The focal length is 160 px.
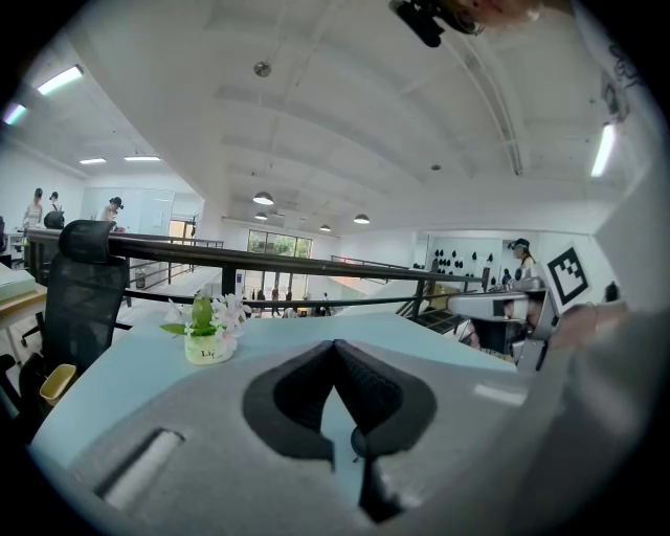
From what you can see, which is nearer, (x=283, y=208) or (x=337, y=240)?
(x=283, y=208)

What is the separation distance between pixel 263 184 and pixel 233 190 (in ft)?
4.425

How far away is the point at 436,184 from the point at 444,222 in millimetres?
1217

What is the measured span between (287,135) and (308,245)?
441.7 cm

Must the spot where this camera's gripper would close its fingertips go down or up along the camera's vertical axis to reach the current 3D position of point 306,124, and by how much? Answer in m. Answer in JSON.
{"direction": "up", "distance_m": 3.018}

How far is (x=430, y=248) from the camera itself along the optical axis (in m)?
5.482

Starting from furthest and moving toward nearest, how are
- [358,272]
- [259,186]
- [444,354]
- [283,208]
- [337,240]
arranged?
[337,240]
[283,208]
[259,186]
[358,272]
[444,354]

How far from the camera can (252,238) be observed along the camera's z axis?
5933 mm

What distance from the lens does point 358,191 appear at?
517.9 centimetres

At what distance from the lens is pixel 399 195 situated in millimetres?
5090

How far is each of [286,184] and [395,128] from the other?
12.348 feet

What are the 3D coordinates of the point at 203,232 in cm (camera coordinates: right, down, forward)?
(-395.1, -96.1, 390.0)

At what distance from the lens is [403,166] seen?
143.39 inches

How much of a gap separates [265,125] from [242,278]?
5816 millimetres

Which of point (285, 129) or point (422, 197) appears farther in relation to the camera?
point (422, 197)

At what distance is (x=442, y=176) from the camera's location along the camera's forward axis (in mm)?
3605

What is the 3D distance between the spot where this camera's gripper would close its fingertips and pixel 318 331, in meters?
0.533

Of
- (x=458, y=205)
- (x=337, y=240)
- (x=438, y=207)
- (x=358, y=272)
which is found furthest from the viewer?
(x=337, y=240)

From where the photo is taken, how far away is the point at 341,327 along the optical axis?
26.01 inches

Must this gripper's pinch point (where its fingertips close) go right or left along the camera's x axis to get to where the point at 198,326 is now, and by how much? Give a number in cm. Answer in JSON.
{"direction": "left", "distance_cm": 30.3}

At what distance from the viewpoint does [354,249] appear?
21.380 ft

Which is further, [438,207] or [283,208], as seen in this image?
[283,208]

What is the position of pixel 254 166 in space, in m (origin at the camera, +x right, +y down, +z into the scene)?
(-2.407, -2.958, 4.010)

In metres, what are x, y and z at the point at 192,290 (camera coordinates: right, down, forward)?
(-3.267, 0.593, 2.859)

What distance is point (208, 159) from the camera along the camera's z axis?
2.711m

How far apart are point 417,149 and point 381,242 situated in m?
3.367

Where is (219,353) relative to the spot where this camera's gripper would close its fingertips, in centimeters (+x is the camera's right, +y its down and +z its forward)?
(-28.9, 16.3, 19.4)
